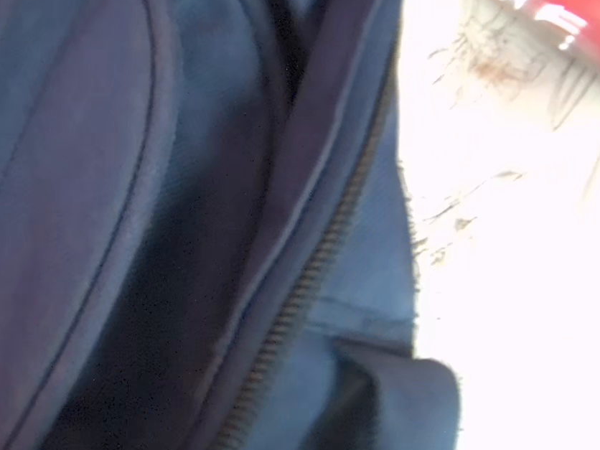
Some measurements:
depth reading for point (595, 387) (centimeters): 18.4
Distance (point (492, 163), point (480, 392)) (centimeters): 6.6
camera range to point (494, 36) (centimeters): 17.2
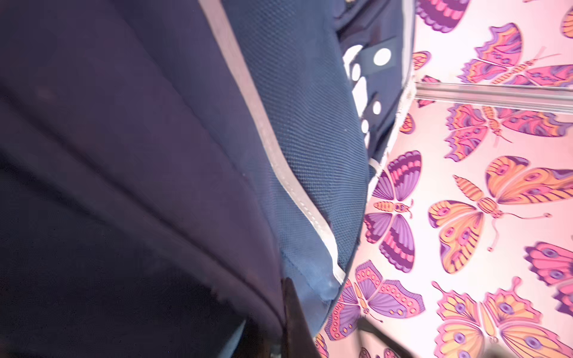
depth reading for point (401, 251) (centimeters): 55.9
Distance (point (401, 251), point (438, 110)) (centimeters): 39.8
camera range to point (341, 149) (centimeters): 13.0
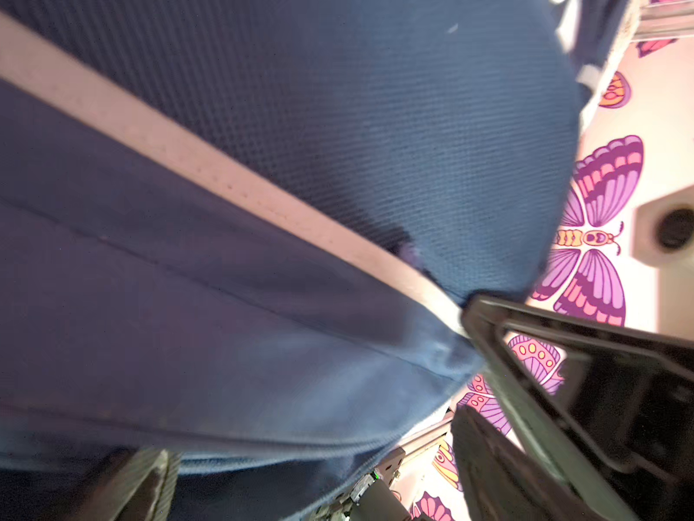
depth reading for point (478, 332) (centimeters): 12.5
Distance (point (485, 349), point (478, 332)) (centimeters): 0.6
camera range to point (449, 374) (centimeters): 14.2
